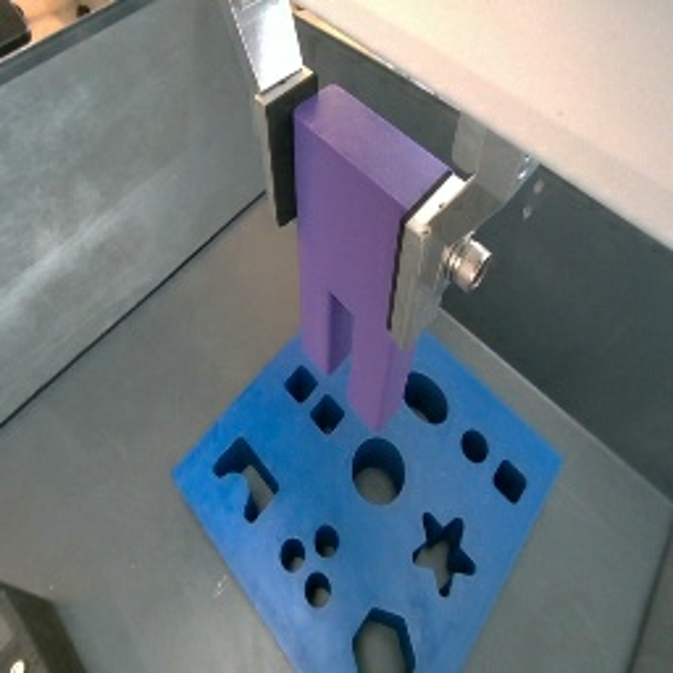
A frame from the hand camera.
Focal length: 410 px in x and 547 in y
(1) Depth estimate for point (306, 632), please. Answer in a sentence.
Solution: Point (306, 632) has a depth from the camera of 28.2 centimetres.
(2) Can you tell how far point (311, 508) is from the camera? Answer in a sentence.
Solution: The z-distance from the camera to point (311, 508) is 31.9 centimetres.
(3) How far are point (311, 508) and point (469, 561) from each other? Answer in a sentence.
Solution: Point (311, 508) and point (469, 561) are 12.2 centimetres apart.
